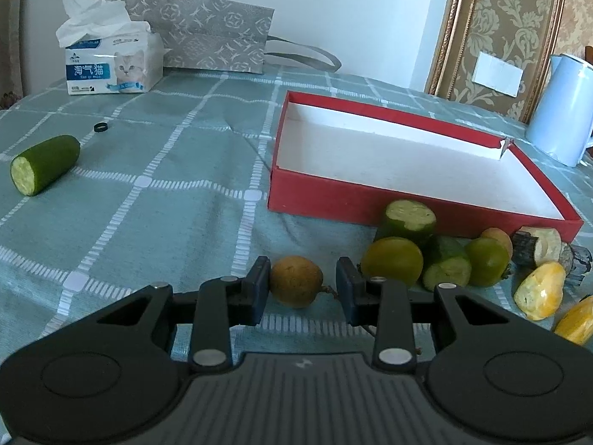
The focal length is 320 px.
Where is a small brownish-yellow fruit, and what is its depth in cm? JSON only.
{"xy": [295, 280], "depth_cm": 13.8}
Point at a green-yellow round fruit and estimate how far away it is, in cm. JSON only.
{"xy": [391, 257], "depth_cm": 16.2}
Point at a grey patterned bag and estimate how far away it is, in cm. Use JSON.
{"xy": [204, 31], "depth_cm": 45.6}
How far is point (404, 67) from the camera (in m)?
0.801
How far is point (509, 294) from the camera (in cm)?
18.2
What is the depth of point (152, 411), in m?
0.041
